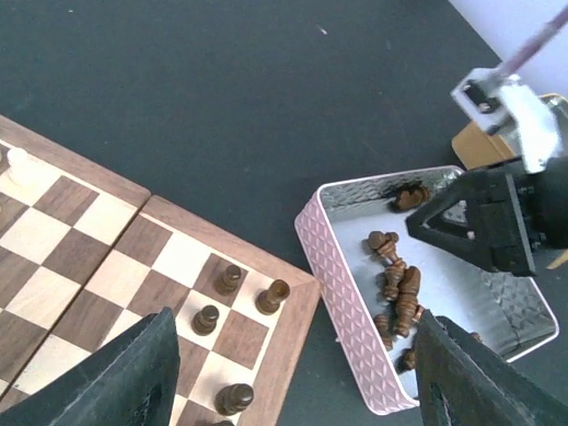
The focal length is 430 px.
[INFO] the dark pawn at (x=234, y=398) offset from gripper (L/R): 3.4 cm to the left.
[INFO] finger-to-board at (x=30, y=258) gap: 23.3 cm.
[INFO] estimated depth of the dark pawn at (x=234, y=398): 22.8 cm.
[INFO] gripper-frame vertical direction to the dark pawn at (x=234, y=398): Down.
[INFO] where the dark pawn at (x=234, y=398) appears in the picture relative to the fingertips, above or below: Below.
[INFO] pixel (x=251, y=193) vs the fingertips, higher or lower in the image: Higher.
